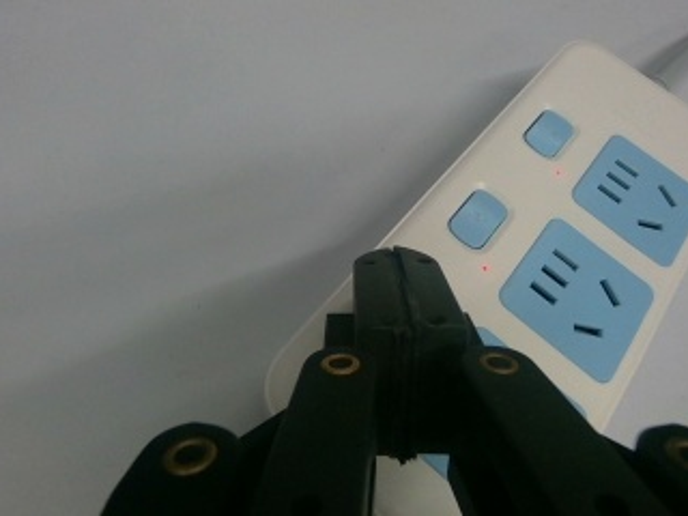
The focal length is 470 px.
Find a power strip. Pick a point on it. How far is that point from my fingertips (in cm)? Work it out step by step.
Where the fingertips would meet: at (388, 289), depth ~ 11.4 cm
Power strip: at (562, 220), depth ~ 13.1 cm
Forward = object depth - fingertip depth = 13.1 - 11.4 = 1.7 cm
Right of the fingertips ~ 5.0 cm
Down from the fingertips ~ -1.8 cm
Total distance = sqrt(forward**2 + right**2 + down**2) = sqrt(1.7**2 + 5.0**2 + (-1.8)**2) = 5.6 cm
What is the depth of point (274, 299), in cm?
14.0
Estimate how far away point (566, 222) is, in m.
0.131
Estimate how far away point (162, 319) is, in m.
0.133
